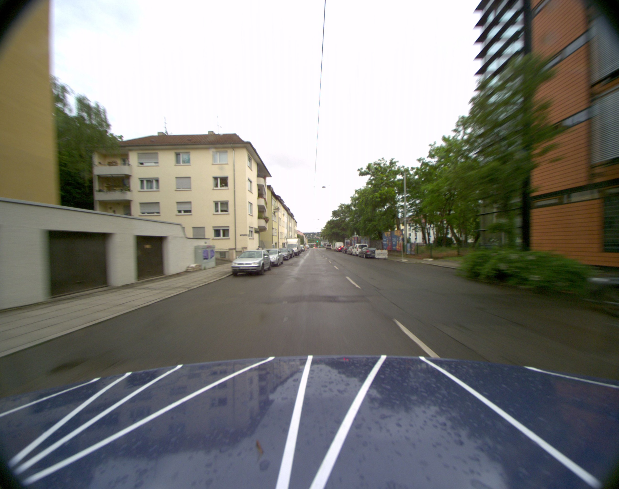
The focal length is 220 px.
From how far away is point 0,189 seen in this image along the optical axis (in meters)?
7.42

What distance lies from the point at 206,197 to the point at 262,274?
58.0 ft

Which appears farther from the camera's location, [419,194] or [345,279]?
[419,194]

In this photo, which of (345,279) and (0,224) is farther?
(345,279)

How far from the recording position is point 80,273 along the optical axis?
7.37m

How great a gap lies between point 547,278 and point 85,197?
44.1 metres

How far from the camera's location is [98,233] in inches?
306

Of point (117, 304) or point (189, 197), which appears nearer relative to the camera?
point (117, 304)

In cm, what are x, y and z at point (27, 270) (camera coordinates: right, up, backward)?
(-758, -63, -581)

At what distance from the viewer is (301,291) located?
317 inches

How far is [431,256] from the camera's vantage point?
19.5 meters

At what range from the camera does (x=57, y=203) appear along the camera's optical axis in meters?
9.04

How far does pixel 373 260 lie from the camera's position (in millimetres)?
25353

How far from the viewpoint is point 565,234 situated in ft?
31.9

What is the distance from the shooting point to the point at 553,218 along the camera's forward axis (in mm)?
10237

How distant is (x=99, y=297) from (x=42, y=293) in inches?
55.6

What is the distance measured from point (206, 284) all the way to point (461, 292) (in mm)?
11214

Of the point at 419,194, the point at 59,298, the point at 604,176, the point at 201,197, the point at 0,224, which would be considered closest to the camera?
the point at 0,224

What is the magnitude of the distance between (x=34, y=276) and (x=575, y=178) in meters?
19.6

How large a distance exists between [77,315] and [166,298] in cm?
220

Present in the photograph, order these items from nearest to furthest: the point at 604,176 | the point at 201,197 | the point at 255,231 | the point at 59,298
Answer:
1. the point at 59,298
2. the point at 604,176
3. the point at 201,197
4. the point at 255,231

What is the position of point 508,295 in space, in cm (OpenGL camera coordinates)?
(724, -178, -796)

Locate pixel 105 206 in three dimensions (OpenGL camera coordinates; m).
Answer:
(-24.94, 4.86, -26.41)
